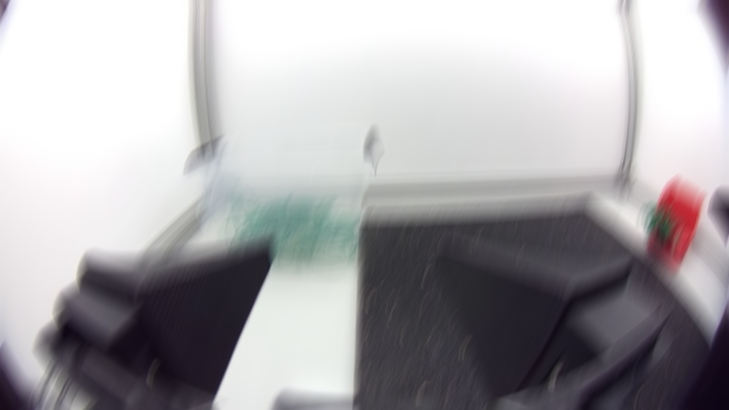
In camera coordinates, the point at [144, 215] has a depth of 14.0 in.
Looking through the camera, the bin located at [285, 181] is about 12.1 in away.
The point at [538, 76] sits 19.8 in from the camera.
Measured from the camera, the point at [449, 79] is 20.8 in away.
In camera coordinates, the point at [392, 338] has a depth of 9.5 in.
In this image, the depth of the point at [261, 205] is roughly 12.9 in.
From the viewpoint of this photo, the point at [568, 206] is 18.6 in away.
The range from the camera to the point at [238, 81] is 21.4 in.
